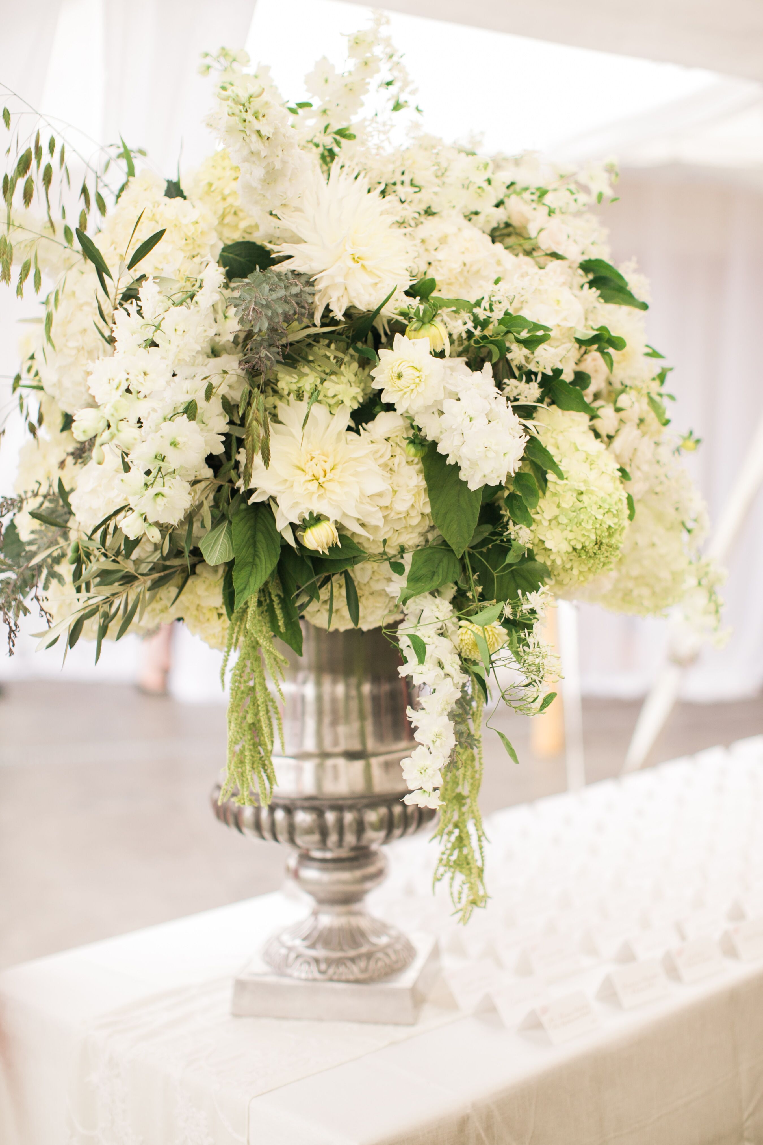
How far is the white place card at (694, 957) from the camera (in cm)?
110.5
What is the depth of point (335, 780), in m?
1.04
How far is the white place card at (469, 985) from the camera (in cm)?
107.7
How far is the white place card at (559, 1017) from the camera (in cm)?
98.1
